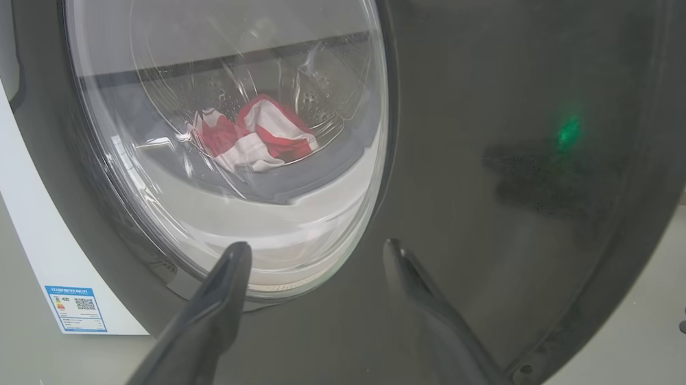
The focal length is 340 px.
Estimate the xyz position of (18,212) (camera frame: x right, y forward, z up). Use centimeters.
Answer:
(-41.3, 38.1, -2.5)

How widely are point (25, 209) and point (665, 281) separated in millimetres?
1462

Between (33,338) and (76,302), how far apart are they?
147 mm

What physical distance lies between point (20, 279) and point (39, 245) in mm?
310

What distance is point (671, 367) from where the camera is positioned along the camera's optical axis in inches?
28.58

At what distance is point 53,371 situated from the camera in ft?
1.584

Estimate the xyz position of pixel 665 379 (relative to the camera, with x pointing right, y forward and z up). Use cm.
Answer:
(66.5, 69.6, -38.7)

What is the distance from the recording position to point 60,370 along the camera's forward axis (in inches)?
19.22

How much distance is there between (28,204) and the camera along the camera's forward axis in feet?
1.239

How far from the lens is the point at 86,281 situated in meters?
0.459

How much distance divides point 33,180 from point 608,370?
103.8 cm

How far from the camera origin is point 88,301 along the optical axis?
482mm

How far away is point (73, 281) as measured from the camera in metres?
0.456

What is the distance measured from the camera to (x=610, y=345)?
0.751 meters

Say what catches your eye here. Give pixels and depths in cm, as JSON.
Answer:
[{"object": "small blue-and-white label", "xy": [75, 307], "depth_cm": 48.7}]
